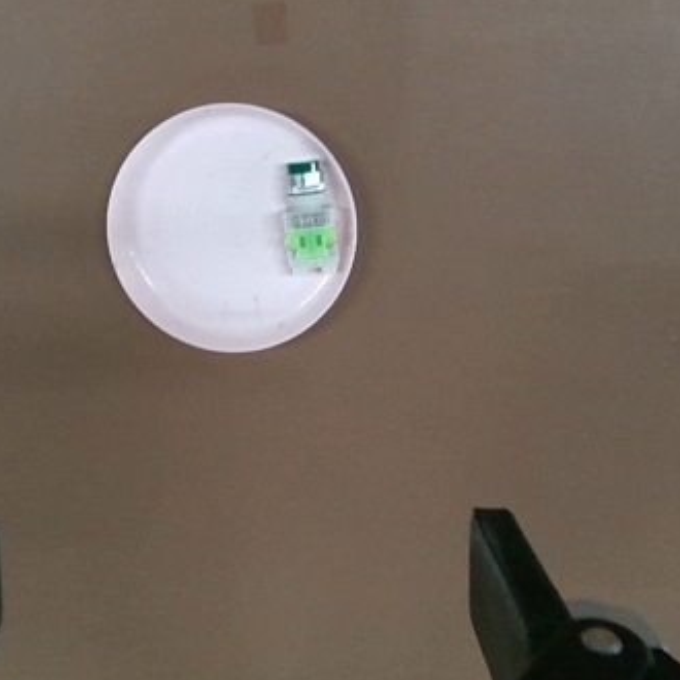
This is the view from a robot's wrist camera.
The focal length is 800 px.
> What would it take, sideways and vertically, for the arm to point at the plate located at (198, 196)? (in millimeters)
59mm to the left; 47mm up
> how far do the fingers have to go forward to get to the plate located at (198, 196)
(in millimeters)
439mm
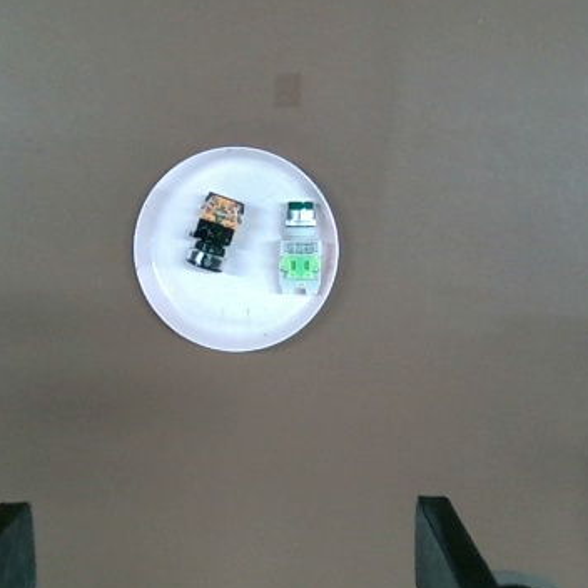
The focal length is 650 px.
> how far do the fingers have to go forward to get to the plate located at (233, 311)
(in millimeters)
439mm
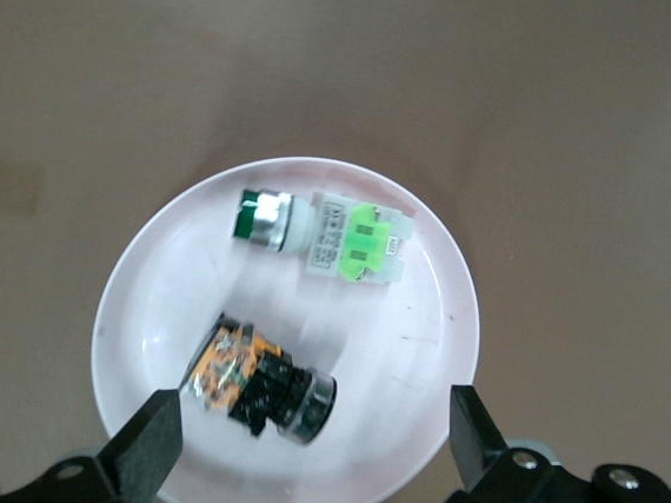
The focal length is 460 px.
> how far do the fingers have to go forward to get to the plate located at (396, 343)
(in millimeters)
82mm
